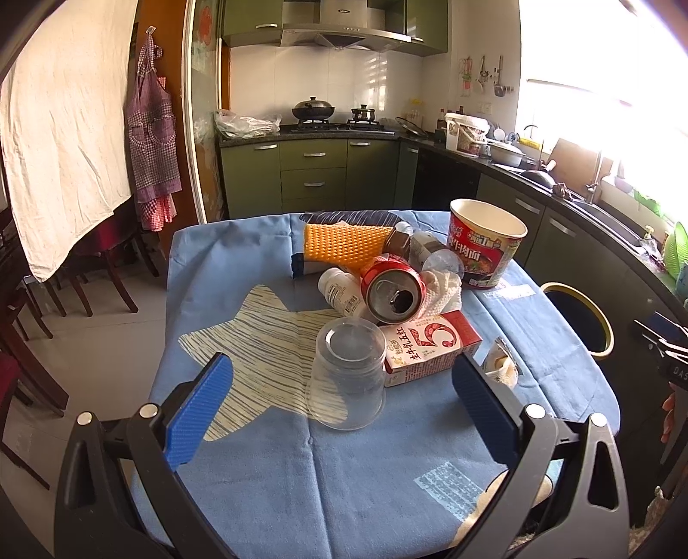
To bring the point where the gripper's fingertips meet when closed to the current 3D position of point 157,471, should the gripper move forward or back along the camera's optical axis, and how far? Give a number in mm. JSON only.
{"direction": "back", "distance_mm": 90}

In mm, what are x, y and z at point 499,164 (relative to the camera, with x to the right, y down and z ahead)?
(779, -577, 1043)

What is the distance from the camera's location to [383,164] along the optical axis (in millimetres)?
1833

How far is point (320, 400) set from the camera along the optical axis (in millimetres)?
239

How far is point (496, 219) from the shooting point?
397mm

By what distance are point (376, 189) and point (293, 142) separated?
72.5cm

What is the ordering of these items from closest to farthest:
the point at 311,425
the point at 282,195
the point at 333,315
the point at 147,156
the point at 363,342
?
the point at 363,342
the point at 311,425
the point at 333,315
the point at 147,156
the point at 282,195

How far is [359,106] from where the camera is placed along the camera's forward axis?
5.974 ft

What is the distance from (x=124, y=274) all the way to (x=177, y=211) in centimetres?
99.9

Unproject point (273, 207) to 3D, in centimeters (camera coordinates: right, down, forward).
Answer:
(-49.4, -54.3, 183.9)

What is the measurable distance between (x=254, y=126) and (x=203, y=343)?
1723mm

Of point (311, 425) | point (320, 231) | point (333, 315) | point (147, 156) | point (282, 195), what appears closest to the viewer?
point (311, 425)

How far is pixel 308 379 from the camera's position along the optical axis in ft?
0.847

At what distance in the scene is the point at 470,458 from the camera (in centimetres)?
18.2

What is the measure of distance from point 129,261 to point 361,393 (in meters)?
2.304

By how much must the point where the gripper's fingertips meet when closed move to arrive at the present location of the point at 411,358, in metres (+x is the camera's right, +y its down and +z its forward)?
(0.068, 0.039, 0.110)

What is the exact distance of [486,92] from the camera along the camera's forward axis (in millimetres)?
1343

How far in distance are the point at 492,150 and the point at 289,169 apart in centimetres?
132.3

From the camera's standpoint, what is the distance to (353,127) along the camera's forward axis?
71.10 inches

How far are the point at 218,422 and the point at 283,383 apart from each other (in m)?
0.079

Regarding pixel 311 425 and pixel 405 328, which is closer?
pixel 311 425

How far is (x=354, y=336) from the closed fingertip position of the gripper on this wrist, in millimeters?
71

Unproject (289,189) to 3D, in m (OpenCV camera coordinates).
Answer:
(-0.370, -0.661, 1.791)

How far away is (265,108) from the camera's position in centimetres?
181.2

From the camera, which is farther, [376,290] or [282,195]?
[282,195]

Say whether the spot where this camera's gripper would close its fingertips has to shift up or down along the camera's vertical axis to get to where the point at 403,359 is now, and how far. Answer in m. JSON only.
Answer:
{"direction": "down", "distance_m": 0.038}

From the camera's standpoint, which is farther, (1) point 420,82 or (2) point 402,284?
(1) point 420,82
